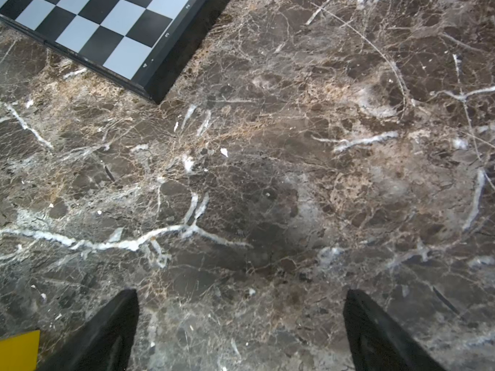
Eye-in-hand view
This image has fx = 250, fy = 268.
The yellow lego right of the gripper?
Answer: no
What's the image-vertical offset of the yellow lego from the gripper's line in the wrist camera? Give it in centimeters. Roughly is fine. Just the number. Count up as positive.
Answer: -9
